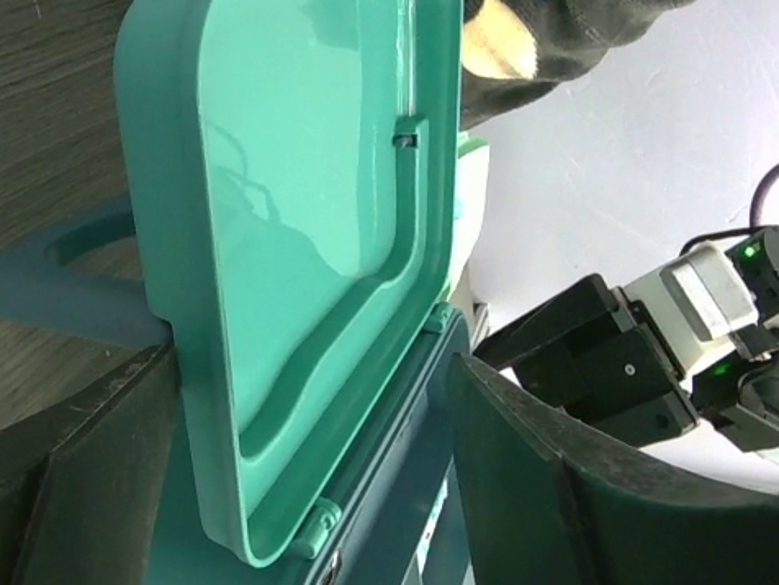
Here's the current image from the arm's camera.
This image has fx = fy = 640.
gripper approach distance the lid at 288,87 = 9.5cm
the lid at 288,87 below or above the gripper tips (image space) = above
